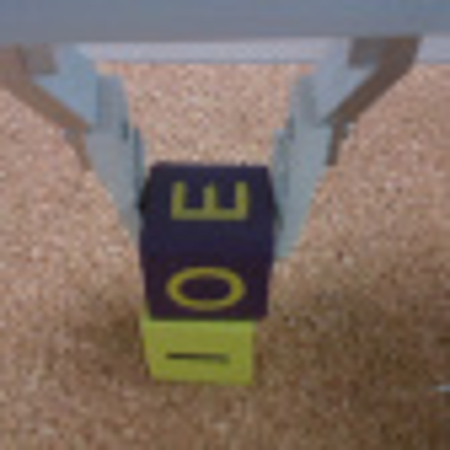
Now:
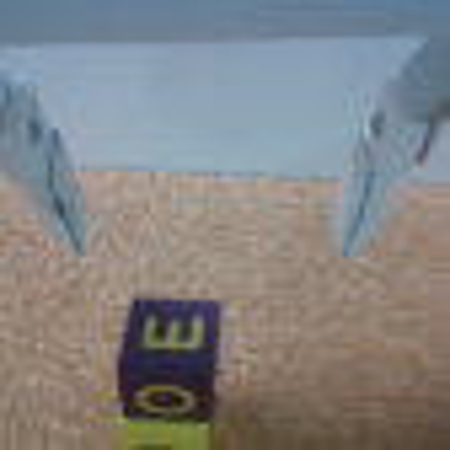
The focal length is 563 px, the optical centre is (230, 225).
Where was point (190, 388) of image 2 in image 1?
[237, 270]
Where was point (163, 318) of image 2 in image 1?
[195, 184]
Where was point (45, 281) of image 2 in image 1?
[38, 182]
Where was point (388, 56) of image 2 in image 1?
out of view
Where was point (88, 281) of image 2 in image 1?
[89, 180]
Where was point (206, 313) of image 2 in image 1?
[250, 179]
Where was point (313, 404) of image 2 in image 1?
[375, 305]
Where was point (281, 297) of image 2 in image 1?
[323, 189]
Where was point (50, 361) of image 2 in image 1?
[51, 269]
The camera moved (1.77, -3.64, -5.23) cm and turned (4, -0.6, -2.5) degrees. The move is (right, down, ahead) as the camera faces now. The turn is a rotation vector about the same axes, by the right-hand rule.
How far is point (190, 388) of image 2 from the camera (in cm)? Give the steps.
Match in image 1: (237, 270)
Lens distortion: small
Without the rotation = (237, 270) rotated by (-4, 0.6, 2.5) degrees = (240, 310)
Shift in y = 310 - 388 = -78 px
Pixels from centre = 310 - 225 = 85 px
Depth = (focal length · move down - pixels from centre · move ahead) / shift = (563 · (-3.64) - 85 · (-5.23)) / (-78) = (-2049.32 - (-444.55)) / (-78) = -1604.77 / (-78) = 20.6 cm
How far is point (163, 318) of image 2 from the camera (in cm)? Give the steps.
Match in image 1: (195, 184)
Lens distortion: small
Without the rotation = (195, 184) rotated by (-4, 0.6, 2.5) degrees = (202, 222)
Shift in y = 222 - 318 = -96 px
Pixels from centre = 222 - 225 = -3 px
Depth = (focal length · move down - pixels from centre · move ahead) / shift = (563 · (-3.64) - (-3) · (-5.23)) / (-96) = (-2049.32 - 15.69) / (-96) = -2065.01 / (-96) = 21.5 cm
